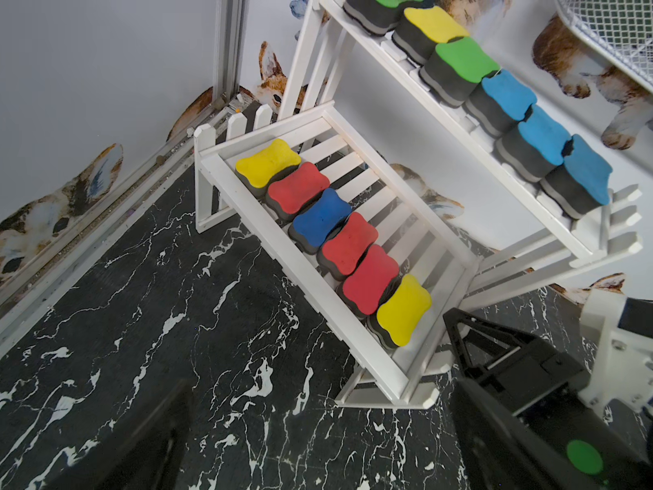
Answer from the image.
Say the depth of the spot at pixel (116, 219). Give it in inches. Just the number. 14.5
Looking at this photo, what's the depth of the spot at pixel (385, 201)? Give it in inches. Just the number. 13.9
Who is nearer to the camera, the spot at pixel (42, 63) or the spot at pixel (205, 309)? spot at pixel (42, 63)
